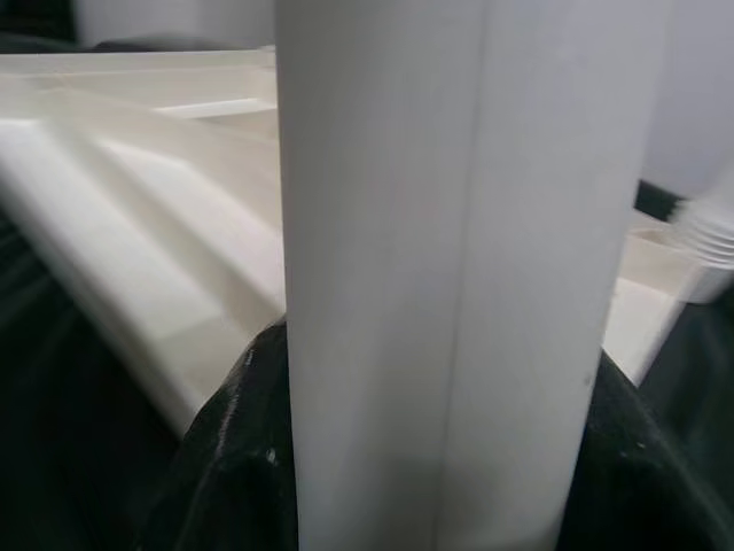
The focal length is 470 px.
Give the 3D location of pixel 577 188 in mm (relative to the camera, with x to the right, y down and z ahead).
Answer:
(23, -9, 50)

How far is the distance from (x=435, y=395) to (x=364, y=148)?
29mm

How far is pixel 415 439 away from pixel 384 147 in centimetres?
3.4

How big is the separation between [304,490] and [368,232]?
0.04 m

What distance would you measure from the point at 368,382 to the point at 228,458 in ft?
0.06

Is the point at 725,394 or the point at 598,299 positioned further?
the point at 725,394

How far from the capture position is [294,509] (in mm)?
61

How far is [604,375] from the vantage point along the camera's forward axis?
0.211 ft

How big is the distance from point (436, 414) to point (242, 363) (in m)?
0.03

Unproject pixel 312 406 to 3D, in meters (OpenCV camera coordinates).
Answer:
(-0.007, 0.017, 0.058)

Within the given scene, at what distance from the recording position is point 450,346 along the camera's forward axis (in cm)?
5.3

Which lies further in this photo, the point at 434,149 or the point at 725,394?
the point at 725,394

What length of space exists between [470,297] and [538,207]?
1.2 cm

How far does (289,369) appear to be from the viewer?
6.1cm

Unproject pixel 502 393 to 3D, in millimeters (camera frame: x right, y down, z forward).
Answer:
(16, 14, 54)

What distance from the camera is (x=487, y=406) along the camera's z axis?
0.05m

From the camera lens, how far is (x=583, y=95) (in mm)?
48

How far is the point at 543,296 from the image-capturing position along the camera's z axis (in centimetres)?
5.2

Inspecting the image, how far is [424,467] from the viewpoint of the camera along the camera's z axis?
0.185 feet

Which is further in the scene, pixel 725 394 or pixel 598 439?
pixel 725 394

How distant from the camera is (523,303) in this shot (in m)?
0.05
